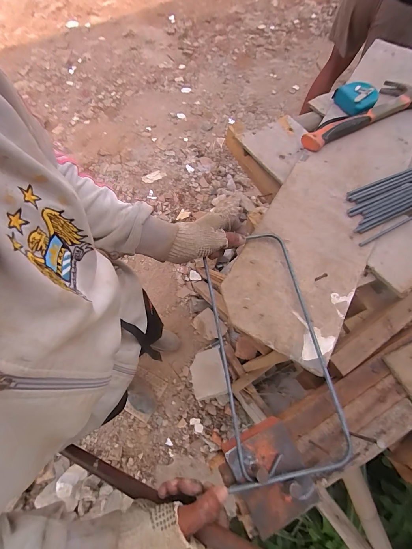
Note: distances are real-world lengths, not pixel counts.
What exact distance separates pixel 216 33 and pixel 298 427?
2.751m

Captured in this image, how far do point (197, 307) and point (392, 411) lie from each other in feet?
3.511

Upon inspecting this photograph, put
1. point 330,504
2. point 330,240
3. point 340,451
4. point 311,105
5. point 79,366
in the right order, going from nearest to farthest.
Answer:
point 79,366 < point 340,451 < point 330,240 < point 311,105 < point 330,504

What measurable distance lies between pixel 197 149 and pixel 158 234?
1.647 m

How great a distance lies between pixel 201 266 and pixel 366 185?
975 millimetres

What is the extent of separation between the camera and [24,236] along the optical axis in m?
0.164

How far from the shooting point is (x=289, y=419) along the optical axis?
368mm

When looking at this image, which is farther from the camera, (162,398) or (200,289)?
(200,289)

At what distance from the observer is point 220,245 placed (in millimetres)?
419

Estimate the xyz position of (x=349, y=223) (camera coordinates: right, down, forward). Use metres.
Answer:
(0.272, -0.097, 0.497)

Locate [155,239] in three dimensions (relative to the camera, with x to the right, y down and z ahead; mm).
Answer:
(-78, -54, 404)

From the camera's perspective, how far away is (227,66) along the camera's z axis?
6.528 ft

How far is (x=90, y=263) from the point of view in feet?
0.798

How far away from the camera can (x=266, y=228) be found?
48.3 centimetres

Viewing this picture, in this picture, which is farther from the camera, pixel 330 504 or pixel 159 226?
pixel 330 504

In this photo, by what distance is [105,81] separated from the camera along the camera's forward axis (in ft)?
6.698

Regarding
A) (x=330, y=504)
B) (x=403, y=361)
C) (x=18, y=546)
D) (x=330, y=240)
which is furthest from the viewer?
(x=330, y=504)

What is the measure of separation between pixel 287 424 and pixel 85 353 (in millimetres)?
291

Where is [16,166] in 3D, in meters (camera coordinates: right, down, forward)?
(-0.113, -0.065, 0.157)

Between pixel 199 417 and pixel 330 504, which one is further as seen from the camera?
pixel 199 417

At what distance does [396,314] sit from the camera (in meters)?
0.429

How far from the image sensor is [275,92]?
201.5 cm

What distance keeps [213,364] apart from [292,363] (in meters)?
0.412
